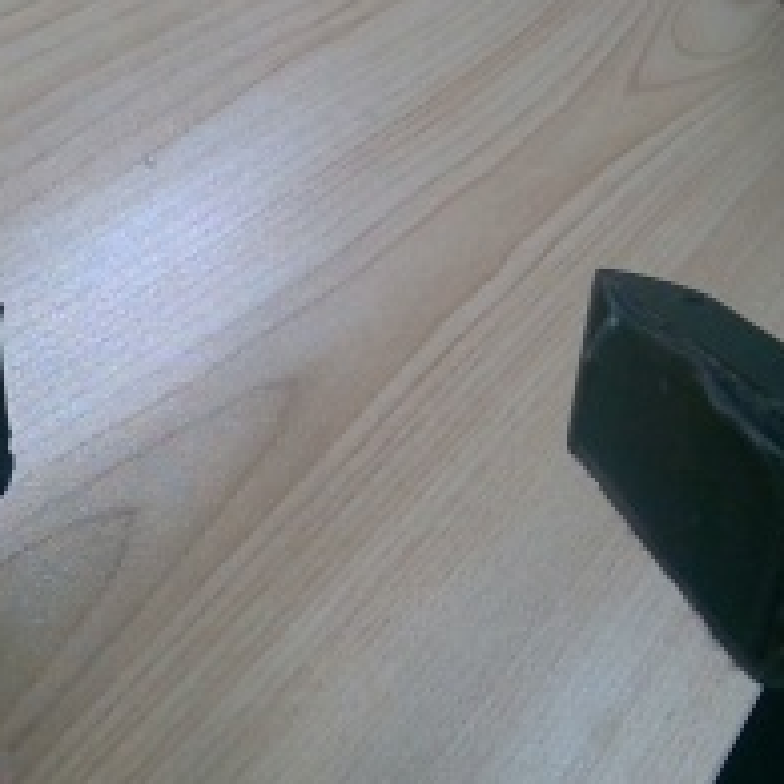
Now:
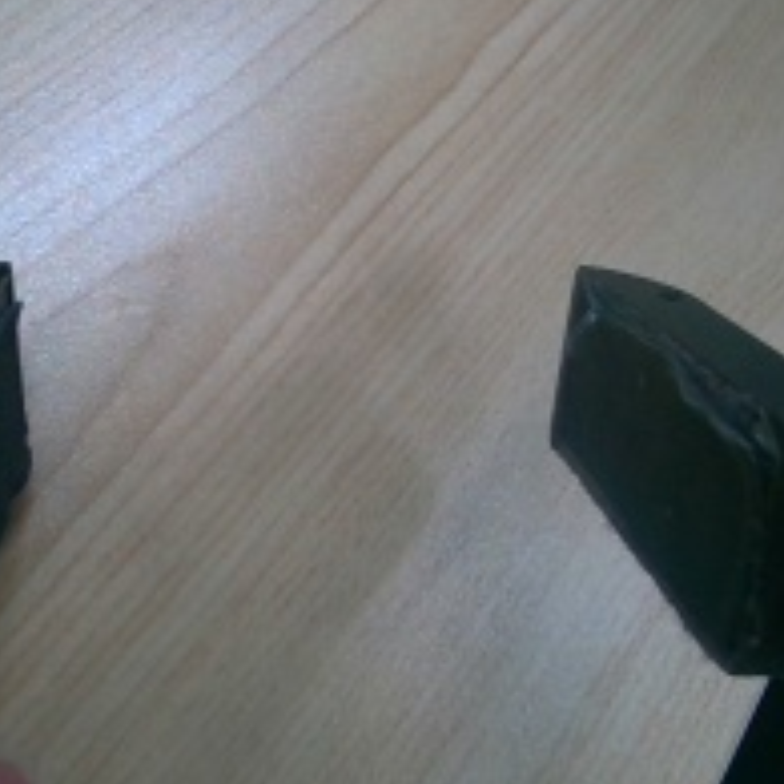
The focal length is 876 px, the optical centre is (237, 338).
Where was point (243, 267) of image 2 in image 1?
[338, 397]
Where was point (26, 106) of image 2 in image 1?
[188, 270]
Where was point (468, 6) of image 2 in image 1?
[506, 214]
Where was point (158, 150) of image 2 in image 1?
[280, 307]
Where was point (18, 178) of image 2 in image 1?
[181, 321]
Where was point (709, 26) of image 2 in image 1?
[691, 238]
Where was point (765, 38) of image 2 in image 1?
[735, 250]
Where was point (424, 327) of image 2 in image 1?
[469, 451]
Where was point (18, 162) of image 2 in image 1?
[181, 309]
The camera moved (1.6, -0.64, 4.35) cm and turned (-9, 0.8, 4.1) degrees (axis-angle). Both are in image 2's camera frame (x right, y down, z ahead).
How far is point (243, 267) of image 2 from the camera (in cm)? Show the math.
In image 1: (338, 397)
Lens distortion: small
Without the rotation = (338, 397) rotated by (9, -0.8, -4.1) degrees = (325, 252)
Disparity in x = 325 - 243 = 82 px
Pixels from centre = 325 - 237 = 88 px
Depth = (focal length × move right - pixels from centre × move ahead) / disparity = (876 × 1.6 - 88 × 4.35) / 82 = (1401.6 - 382.8) / 82 = 1018.8 / 82 = 12.4 cm
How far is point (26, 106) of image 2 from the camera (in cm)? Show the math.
In image 1: (188, 270)
Lens distortion: small
Without the rotation = (188, 270) rotated by (9, -0.8, -4.1) degrees = (164, 133)
Disparity in x = 164 - 26 = 138 px
Pixels from centre = 164 - 237 = -73 px
Depth = (focal length × move right - pixels from centre × move ahead) / disparity = (876 × 1.6 - (-73) × 4.35) / 138 = (1401.6 - (-317.55)) / 138 = 1719.15 / 138 = 12.5 cm
